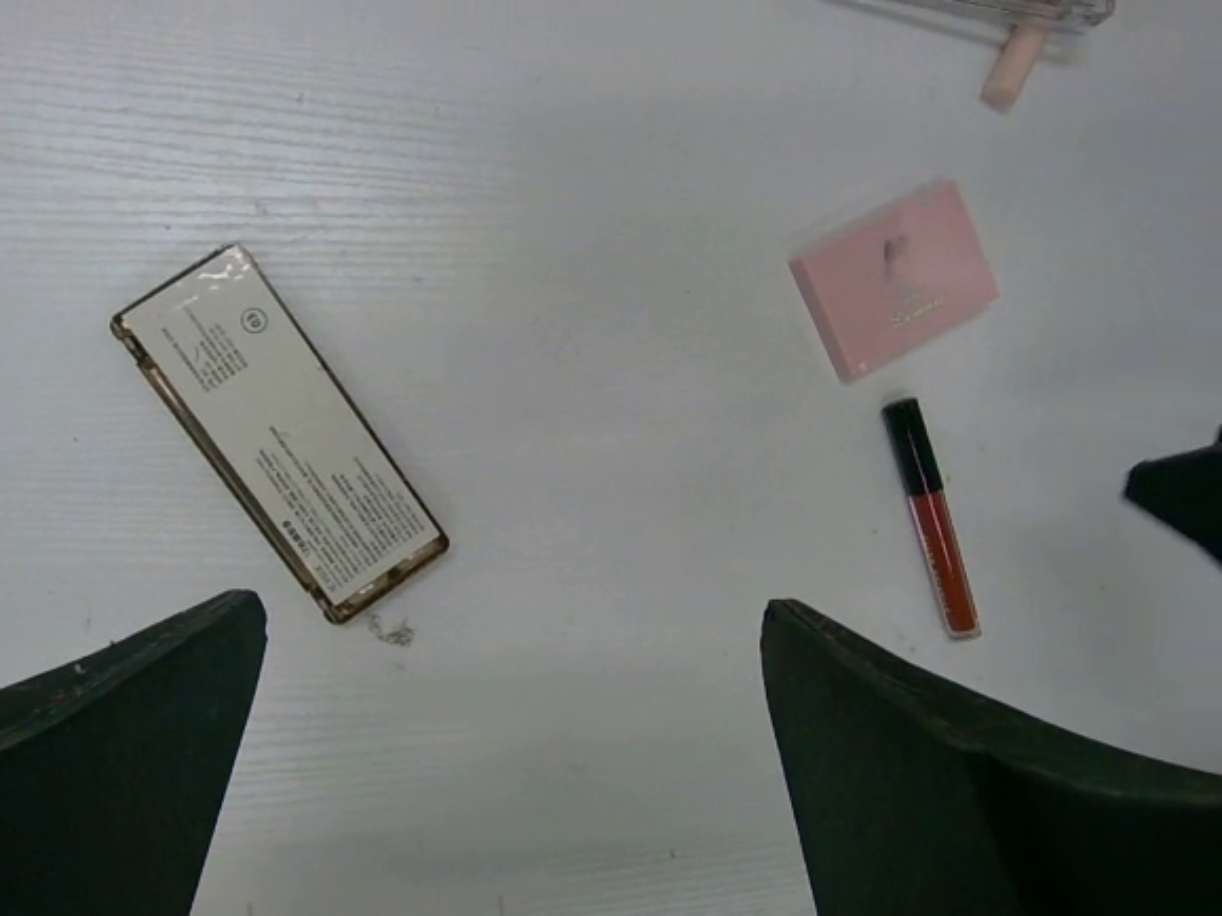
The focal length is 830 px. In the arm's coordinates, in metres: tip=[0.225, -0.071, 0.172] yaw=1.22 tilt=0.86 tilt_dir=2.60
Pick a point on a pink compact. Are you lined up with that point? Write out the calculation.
Pink compact: pixel (887, 283)
Spot straight below the gripper: (434, 546)
Error right in the picture ~ 0.176 m
Error up in the picture ~ 0.101 m
Picture right, in the arm's axes = (cos(yaw), sin(yaw)) = (cos(1.22), sin(1.22)) = (0.344, 0.939)
Picture up, in the arm's axes = (-sin(yaw), cos(yaw)) = (-0.939, 0.344)
Move = error right * picture right + error up * picture up = 0.176 * (0.344, 0.939) + 0.101 * (-0.939, 0.344) = (-0.034, 0.200) m
Target = tip + move = (0.225, -0.071) + (-0.034, 0.200) = (0.191, 0.129) m
Length of the move = sqrt((-0.034)**2 + 0.200**2) = 0.203 m
Lined up (within 0.02 m)? 0.203 >= 0.02, so no
